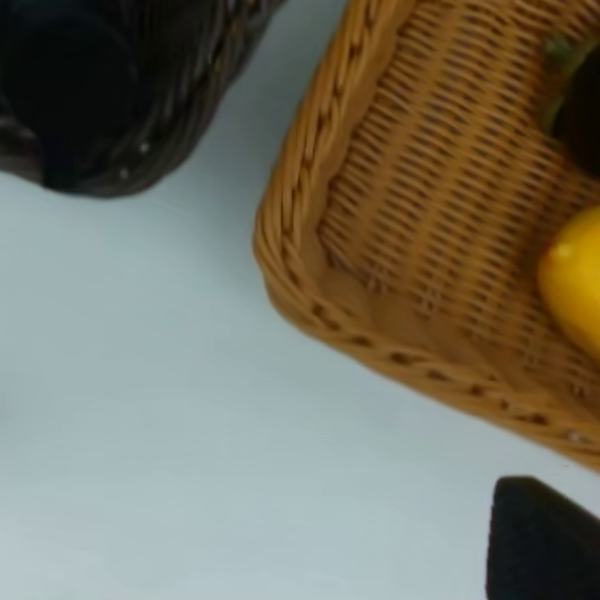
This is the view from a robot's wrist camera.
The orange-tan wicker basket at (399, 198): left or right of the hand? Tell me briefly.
Horizontally, the orange-tan wicker basket at (399, 198) is offset from the gripper to the right.
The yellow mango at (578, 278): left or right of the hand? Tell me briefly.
Horizontally, the yellow mango at (578, 278) is offset from the gripper to the right.
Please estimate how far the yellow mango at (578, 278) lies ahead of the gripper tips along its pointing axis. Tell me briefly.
The axial distance from the jaws to the yellow mango at (578, 278) is 16.8 cm.
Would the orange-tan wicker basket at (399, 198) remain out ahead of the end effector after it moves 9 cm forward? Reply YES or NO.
YES
